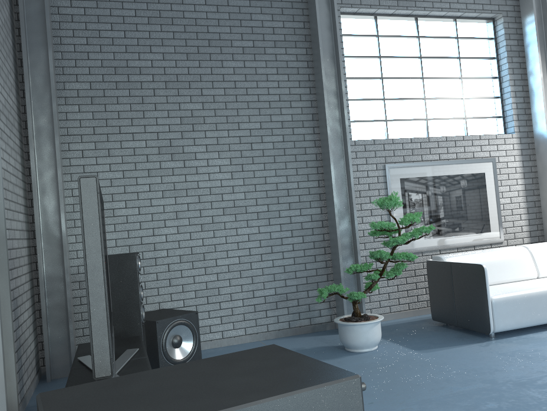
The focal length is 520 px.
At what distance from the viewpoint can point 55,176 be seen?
15.2 ft

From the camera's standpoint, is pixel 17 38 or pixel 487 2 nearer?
pixel 17 38

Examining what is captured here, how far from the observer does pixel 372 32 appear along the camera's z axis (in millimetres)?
6130

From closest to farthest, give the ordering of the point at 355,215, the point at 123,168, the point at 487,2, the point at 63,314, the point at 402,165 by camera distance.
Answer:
the point at 63,314, the point at 123,168, the point at 355,215, the point at 402,165, the point at 487,2

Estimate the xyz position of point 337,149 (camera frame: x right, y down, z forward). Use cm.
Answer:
(67, -59, 546)

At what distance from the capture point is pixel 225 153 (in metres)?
5.32

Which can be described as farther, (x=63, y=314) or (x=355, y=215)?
(x=355, y=215)

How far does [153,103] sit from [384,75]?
272cm

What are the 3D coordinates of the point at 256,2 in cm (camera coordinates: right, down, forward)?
(-18, -214, 552)

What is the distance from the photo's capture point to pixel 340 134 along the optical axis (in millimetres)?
5483

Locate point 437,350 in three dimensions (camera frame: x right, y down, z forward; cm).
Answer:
(137, 121, 436)

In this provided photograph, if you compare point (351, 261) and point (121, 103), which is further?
point (351, 261)

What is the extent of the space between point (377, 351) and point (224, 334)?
5.10 feet

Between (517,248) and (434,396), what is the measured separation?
2.76m

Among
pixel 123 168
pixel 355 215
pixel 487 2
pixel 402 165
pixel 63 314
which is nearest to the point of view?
pixel 63 314

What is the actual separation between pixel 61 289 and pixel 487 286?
12.2 ft

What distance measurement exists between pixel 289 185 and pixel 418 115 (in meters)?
1.94

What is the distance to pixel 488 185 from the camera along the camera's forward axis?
6235mm

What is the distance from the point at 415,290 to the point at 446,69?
2.71 m

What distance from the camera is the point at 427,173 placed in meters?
6.00

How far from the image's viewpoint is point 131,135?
199 inches

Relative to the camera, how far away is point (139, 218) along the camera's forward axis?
5034mm

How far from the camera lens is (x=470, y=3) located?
633 centimetres
